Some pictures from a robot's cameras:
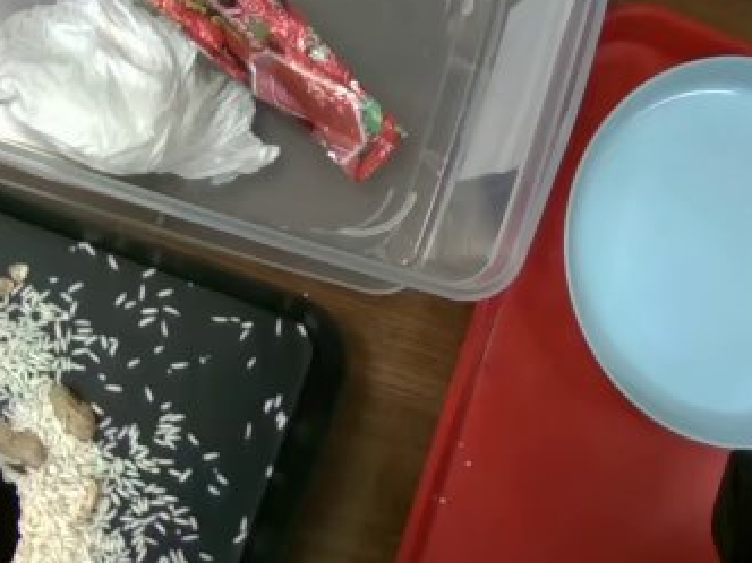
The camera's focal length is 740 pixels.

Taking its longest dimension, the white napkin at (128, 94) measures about 100mm.
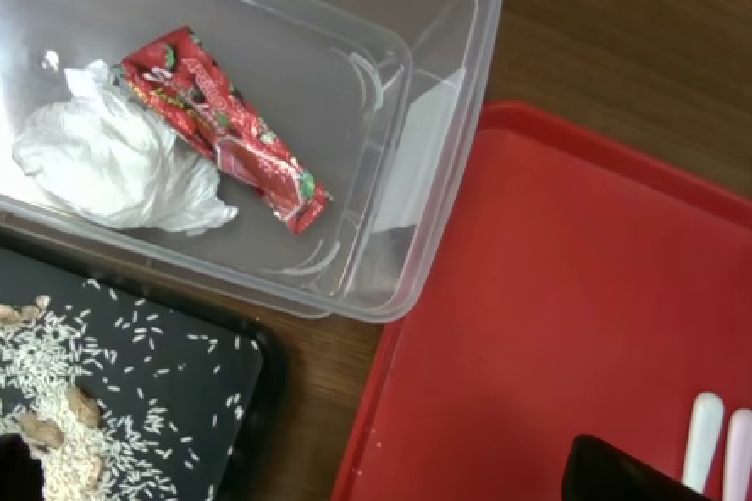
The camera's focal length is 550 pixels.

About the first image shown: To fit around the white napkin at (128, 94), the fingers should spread 66mm.
